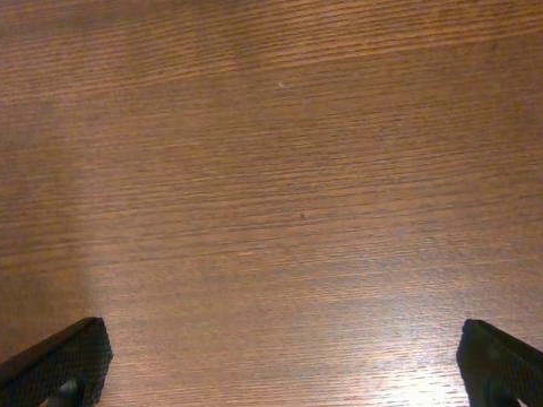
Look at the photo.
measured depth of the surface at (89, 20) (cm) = 21.3
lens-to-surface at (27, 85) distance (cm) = 22.0
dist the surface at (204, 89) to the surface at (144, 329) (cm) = 15.3
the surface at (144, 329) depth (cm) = 23.3
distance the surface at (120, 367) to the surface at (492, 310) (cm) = 23.6
